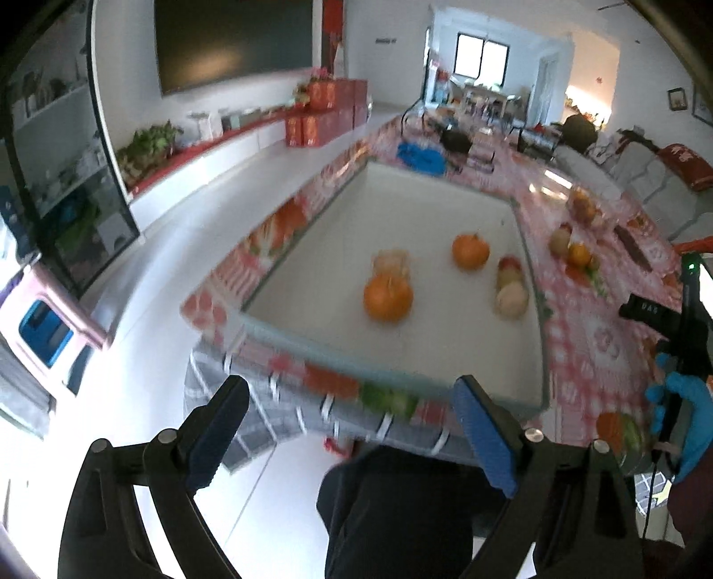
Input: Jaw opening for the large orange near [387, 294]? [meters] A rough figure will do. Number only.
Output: 0.03
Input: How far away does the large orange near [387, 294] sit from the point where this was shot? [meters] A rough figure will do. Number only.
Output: 0.18
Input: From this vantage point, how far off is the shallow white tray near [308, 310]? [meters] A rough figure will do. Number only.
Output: 0.21
